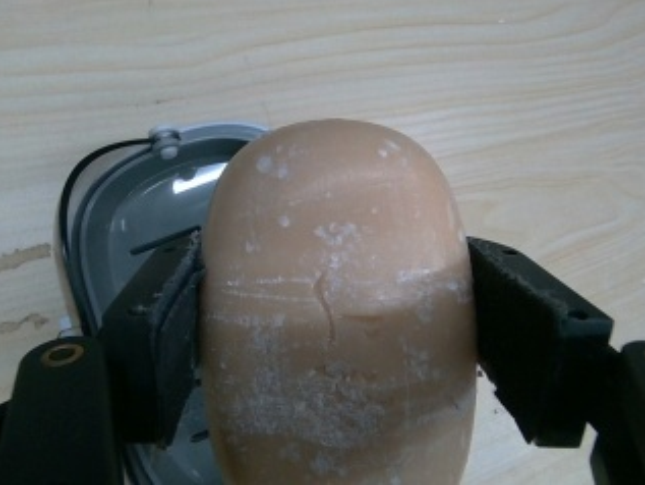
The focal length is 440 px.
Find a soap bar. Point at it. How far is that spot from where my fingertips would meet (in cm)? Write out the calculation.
Where the fingertips would meet: at (335, 265), depth ≈ 11.2 cm
Soap bar: at (338, 306), depth ≈ 7.9 cm
Forward = object depth - fingertip depth = 7.9 - 11.2 = -3.3 cm
Right of the fingertips ≈ -0.3 cm
Down from the fingertips ≈ 0.5 cm
Total distance = √(forward² + right² + down²) = √((-3.3)² + (-0.3)² + 0.5²) = 3.4 cm
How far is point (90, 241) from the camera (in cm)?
14.5
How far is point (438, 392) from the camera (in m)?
0.08
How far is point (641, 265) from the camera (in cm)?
25.4
